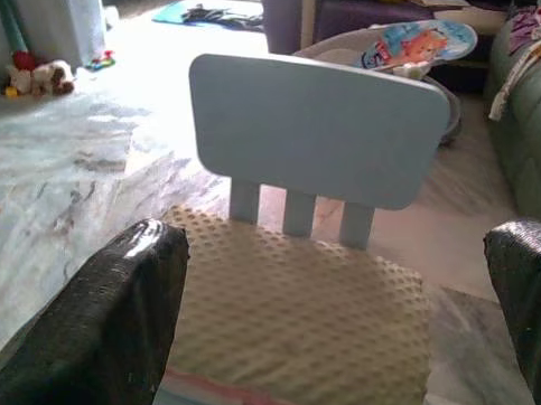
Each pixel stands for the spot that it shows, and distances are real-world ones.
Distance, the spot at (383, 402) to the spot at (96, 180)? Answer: 120.1 cm.
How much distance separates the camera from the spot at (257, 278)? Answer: 61.0 cm.
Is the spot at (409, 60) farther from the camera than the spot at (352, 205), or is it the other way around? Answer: The spot at (409, 60).
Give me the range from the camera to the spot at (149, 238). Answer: 8.8 cm.
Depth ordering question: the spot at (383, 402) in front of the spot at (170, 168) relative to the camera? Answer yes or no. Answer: Yes.
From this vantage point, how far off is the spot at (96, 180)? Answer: 145.4 cm.
